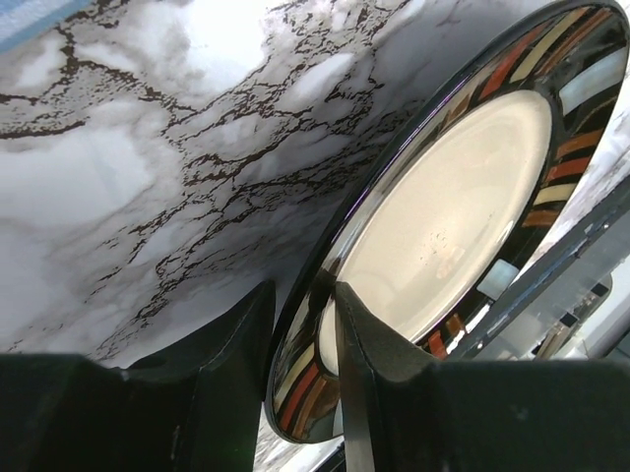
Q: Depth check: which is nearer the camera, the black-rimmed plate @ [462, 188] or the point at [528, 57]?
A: The closer one is the point at [528, 57].
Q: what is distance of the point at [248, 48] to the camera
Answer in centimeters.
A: I'd estimate 9.1 centimeters.
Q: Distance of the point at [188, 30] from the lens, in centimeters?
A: 8.1 centimeters or so.
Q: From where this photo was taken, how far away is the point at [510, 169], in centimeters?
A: About 19.6 centimeters from the camera.
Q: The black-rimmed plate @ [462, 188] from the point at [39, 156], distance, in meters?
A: I get 0.160 meters.
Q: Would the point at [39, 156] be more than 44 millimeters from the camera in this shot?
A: Yes.
